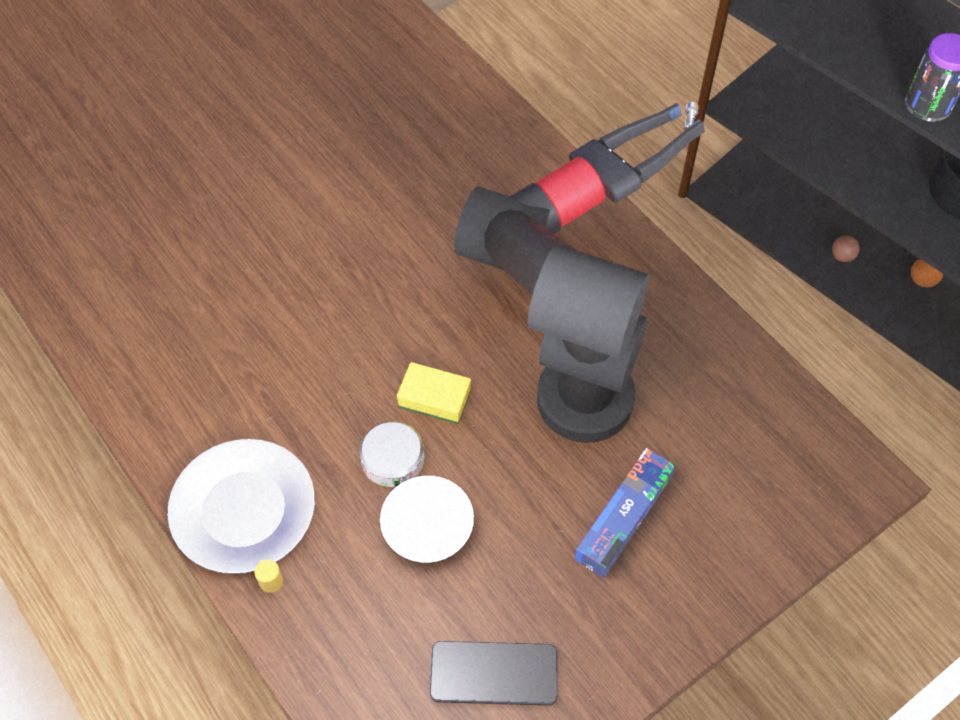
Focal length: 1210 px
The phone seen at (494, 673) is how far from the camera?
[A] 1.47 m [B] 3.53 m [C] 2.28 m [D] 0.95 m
[A] 1.47 m
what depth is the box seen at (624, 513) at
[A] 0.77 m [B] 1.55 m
[B] 1.55 m
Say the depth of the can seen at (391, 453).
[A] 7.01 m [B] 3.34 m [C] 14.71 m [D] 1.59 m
[D] 1.59 m
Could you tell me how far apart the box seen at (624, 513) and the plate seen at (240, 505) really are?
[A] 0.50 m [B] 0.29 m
[A] 0.50 m
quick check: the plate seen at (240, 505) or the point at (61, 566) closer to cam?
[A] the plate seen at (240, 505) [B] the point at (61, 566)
[A] the plate seen at (240, 505)
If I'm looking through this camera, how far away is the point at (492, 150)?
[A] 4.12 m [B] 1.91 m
[B] 1.91 m
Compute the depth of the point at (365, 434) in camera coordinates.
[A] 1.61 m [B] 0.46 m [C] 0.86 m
[A] 1.61 m
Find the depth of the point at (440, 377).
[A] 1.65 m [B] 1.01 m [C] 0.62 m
[A] 1.65 m
